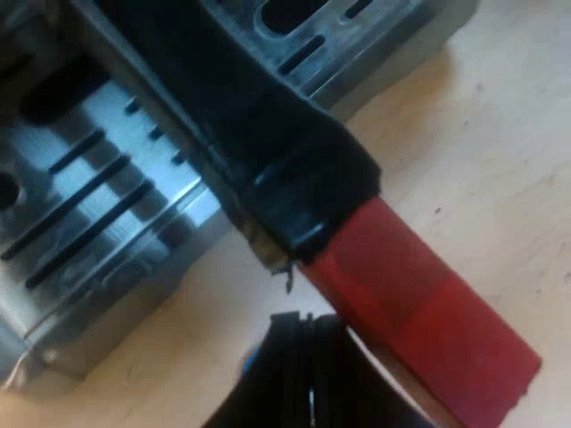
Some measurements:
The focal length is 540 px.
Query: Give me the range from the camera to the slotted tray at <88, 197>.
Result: I'd say 23.9 cm.
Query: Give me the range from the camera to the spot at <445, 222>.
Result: I'd say 32.5 cm.
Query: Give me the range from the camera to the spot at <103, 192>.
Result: I'd say 24.1 cm.
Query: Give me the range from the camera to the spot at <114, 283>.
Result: I'd say 23.5 cm.
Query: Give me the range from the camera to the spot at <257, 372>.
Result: I'd say 8.9 cm.
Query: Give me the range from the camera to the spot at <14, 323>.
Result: I'd say 22.2 cm.
